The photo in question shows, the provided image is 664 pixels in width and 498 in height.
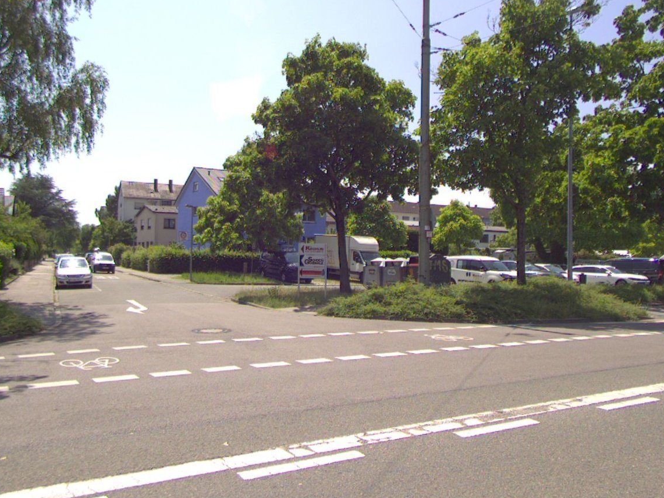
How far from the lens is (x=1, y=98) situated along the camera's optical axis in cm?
1484

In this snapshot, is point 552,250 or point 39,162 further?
point 552,250

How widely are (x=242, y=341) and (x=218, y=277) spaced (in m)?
24.5

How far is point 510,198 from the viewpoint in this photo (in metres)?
19.0

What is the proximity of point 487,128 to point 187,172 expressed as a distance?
45.0 m

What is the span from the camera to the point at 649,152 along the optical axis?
74.9 ft

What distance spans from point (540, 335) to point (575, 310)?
5.99 metres

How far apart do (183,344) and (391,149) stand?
16.7 m

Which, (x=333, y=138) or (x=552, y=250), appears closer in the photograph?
(x=333, y=138)

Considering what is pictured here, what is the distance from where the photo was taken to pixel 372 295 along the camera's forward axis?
16.1 m

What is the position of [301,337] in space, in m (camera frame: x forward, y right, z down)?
(10.16, -0.57, 1.50)

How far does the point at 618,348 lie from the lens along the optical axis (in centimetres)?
977

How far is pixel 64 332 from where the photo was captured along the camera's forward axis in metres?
10.5

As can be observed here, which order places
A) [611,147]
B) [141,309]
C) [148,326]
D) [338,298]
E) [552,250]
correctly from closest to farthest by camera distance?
[148,326] → [141,309] → [338,298] → [611,147] → [552,250]

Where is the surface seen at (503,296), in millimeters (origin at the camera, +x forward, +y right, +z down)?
(16006, 4600, 1246)

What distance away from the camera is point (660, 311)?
1834 cm

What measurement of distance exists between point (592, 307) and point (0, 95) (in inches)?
678

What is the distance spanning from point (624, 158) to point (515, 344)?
1994cm

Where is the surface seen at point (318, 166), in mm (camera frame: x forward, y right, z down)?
(24060, -597, -3310)

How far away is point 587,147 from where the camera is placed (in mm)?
27422

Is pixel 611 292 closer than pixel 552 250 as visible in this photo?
Yes

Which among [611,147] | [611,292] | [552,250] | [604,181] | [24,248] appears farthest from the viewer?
[552,250]

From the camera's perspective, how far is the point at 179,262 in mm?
44725
